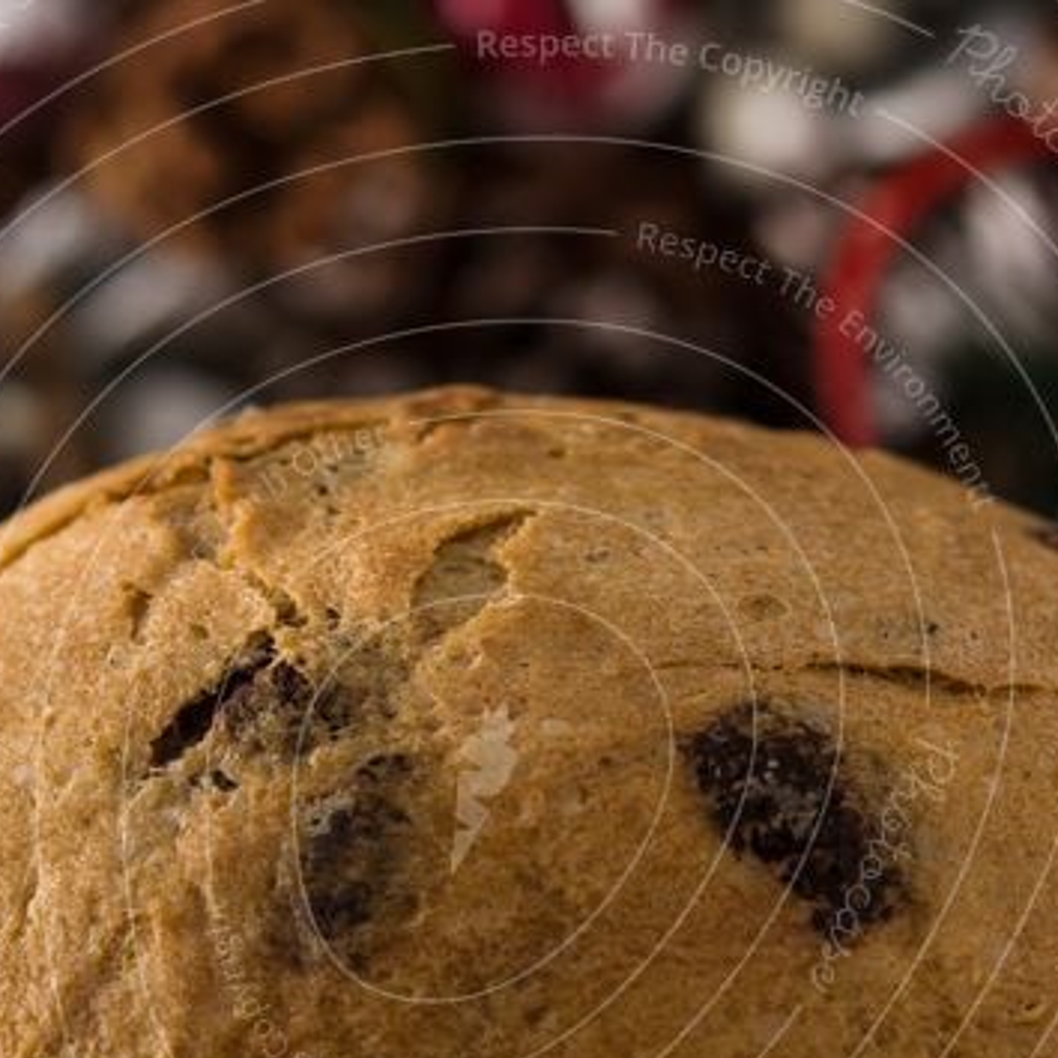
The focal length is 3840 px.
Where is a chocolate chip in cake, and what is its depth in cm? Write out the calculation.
Position in the image: (802, 817)
Edges: (712, 721), (892, 916)
Apparent size = √((892 - 712)² + (916 - 721)²) = 265 px
Real size ≈ 2.3 cm
Depth = focal length × real size / apparent size = 3840 × 2.3 / 265 = 33.3 cm
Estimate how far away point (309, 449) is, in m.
0.373
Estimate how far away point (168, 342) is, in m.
0.456
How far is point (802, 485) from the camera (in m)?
0.371
